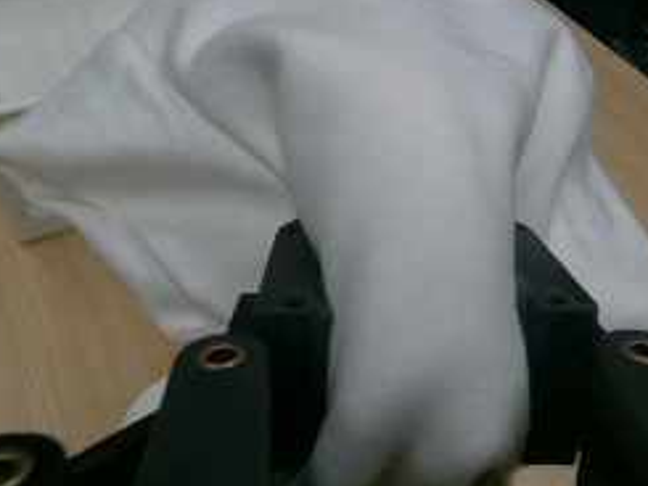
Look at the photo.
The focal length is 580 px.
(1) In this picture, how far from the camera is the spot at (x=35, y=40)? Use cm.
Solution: roughly 34.1 cm
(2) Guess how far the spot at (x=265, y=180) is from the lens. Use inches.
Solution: roughly 4.2 in
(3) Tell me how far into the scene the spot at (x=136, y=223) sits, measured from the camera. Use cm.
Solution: roughly 13.3 cm
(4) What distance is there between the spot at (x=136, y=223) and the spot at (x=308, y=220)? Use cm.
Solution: roughly 6.1 cm
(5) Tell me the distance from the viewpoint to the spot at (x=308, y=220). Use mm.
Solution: roughly 87 mm
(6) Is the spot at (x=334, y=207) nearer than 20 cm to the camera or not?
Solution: yes
